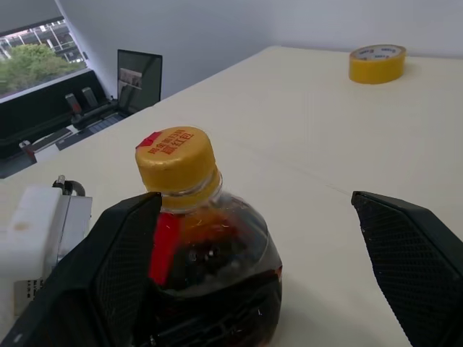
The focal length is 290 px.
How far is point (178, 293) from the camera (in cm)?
11.5
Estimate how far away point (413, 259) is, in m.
0.07
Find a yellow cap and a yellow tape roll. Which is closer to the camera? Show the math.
Yellow cap: at (176, 160), depth ≈ 9.8 cm
Yellow tape roll: at (377, 64), depth ≈ 47.5 cm
Comparison: 9.8 < 47.5
Answer: yellow cap
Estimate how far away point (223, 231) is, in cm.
11.8
